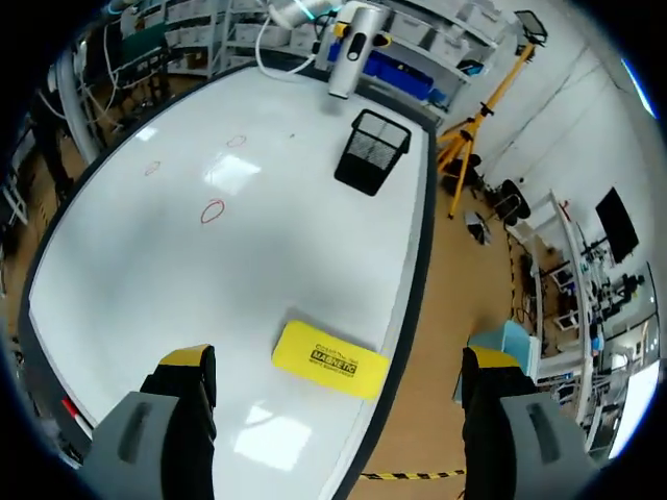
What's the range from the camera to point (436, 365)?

41.8 in

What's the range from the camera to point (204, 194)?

9.7 in

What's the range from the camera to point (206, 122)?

12.0 in

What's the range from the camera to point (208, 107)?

12.8 in

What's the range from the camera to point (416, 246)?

12.2 in

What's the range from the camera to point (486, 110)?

42.6 in

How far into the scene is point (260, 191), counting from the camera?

10.7 in

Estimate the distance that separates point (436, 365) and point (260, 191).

49.5 in

